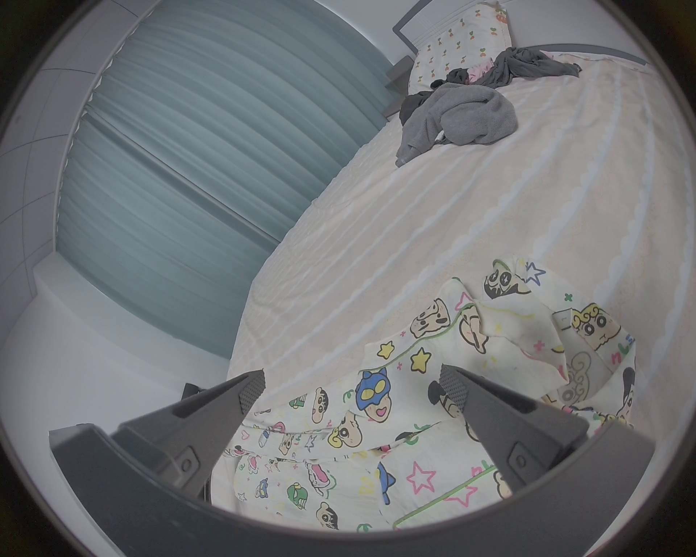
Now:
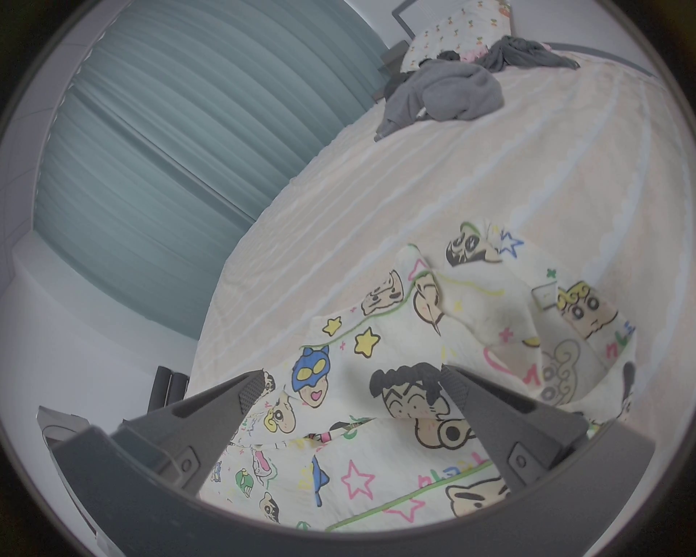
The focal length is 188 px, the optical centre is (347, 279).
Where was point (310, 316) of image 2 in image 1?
[357, 340]
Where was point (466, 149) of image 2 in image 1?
[489, 178]
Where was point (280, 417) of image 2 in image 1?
[345, 434]
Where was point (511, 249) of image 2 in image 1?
[535, 278]
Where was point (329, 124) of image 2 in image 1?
[342, 144]
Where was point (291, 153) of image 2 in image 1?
[310, 175]
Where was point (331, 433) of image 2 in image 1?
[396, 443]
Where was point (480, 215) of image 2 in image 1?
[509, 252]
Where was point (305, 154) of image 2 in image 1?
[323, 175]
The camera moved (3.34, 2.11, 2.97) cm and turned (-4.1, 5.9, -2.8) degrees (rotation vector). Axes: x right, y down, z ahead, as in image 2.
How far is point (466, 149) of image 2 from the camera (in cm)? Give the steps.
Same point in image 1: (489, 178)
Lens distortion: too large to triangulate
Depth ≈ 19.7 cm
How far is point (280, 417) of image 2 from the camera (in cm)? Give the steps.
Same point in image 1: (345, 434)
Lens distortion: too large to triangulate
Depth ≈ 14.1 cm
